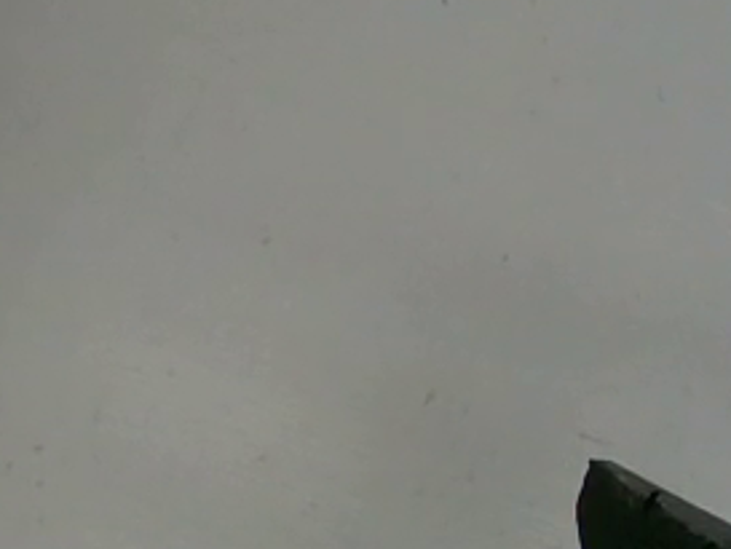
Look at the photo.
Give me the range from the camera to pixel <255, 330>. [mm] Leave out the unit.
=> 444
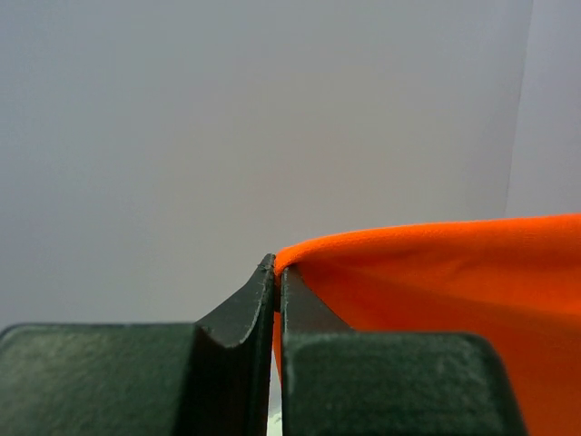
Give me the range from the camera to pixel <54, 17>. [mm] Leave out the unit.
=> 360
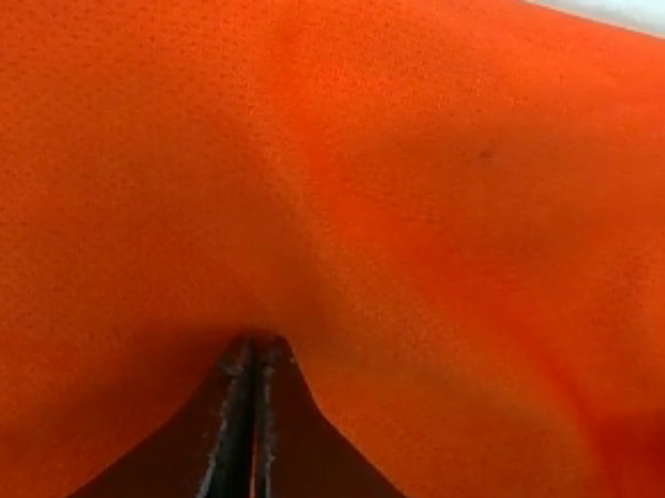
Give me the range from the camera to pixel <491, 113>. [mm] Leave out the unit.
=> 142
